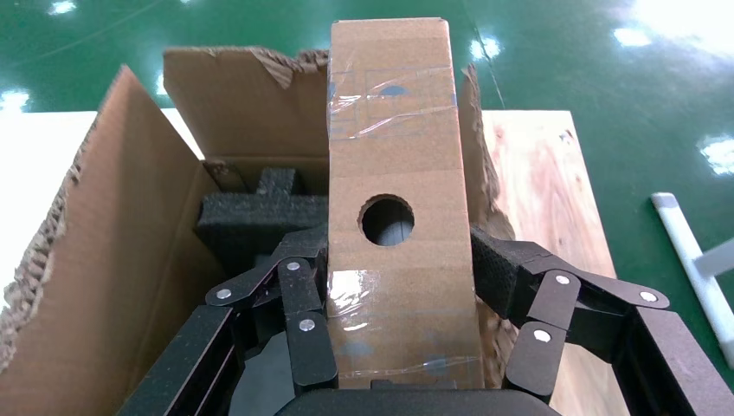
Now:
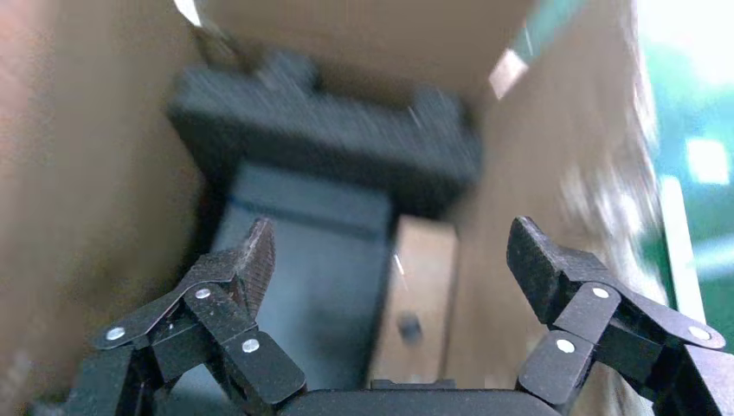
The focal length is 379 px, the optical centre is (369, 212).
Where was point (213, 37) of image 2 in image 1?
[220, 168]
